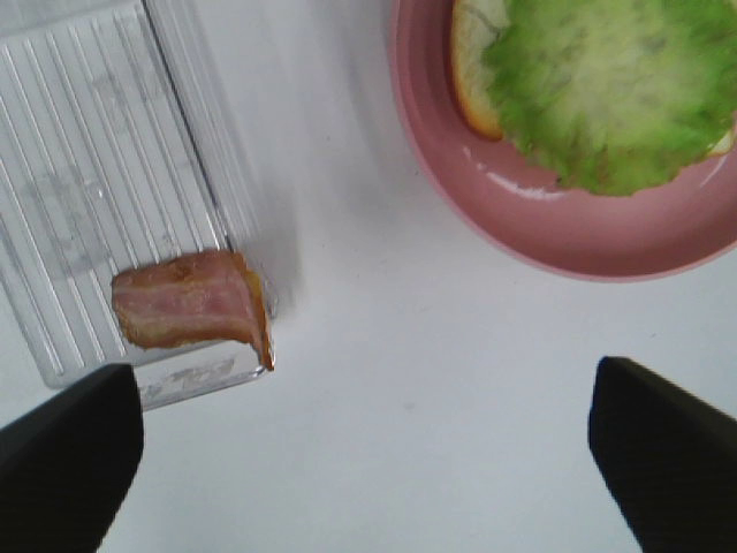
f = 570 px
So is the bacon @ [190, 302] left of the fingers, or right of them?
Left
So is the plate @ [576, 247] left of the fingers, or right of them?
Right
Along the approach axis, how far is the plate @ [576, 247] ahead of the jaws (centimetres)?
About 16.0 cm
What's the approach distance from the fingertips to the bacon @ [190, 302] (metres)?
About 0.154 m
